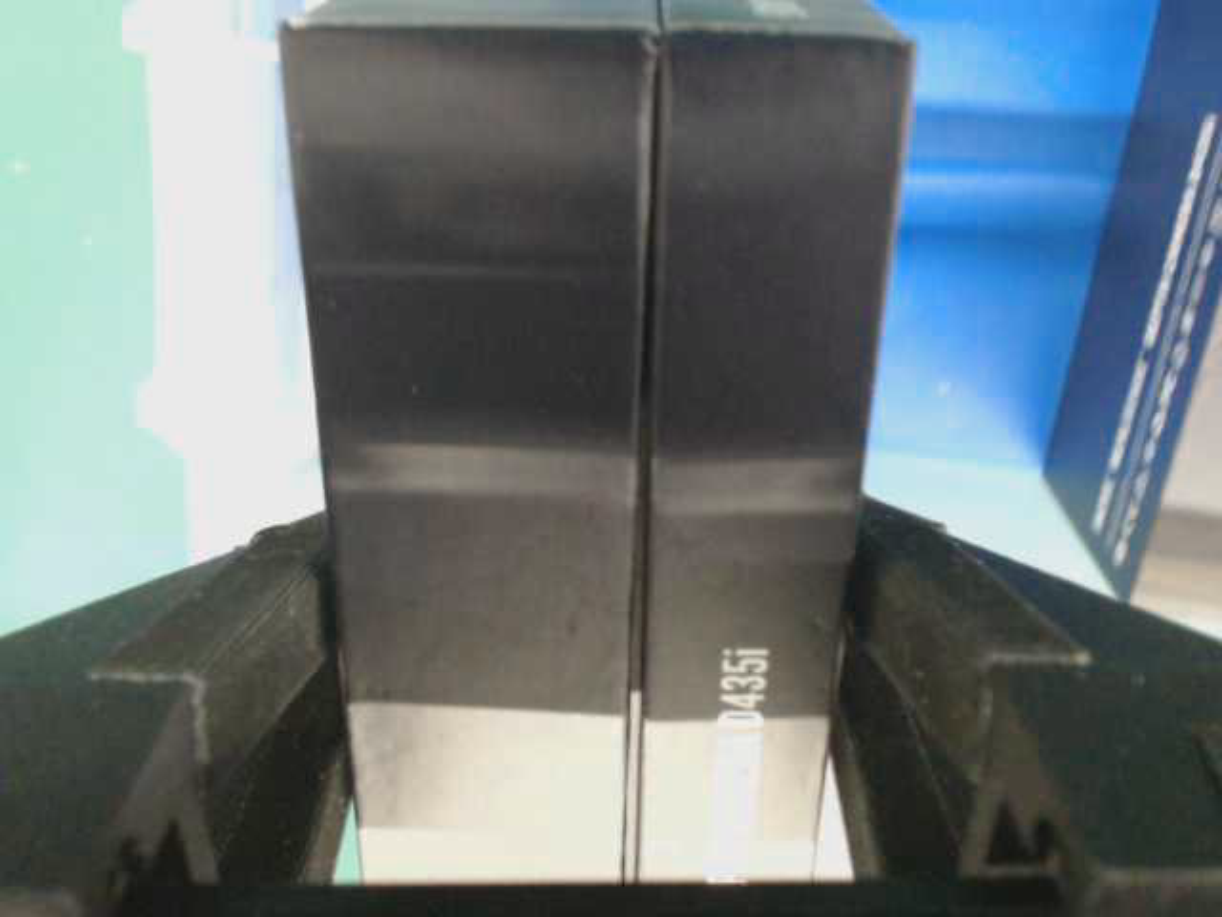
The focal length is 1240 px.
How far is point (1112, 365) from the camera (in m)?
0.327
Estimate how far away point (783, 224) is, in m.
0.101
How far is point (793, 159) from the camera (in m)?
0.098
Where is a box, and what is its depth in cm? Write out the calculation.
Position in the image: (592, 381)
Edge pixels: (321, 441), (863, 441)
Apparent span = 863 - 321 = 542 px
Actual span ≈ 4.9 cm
Depth = focal length * actual span / apparent span = 1240 * 4.9 / 542 = 11.2 cm
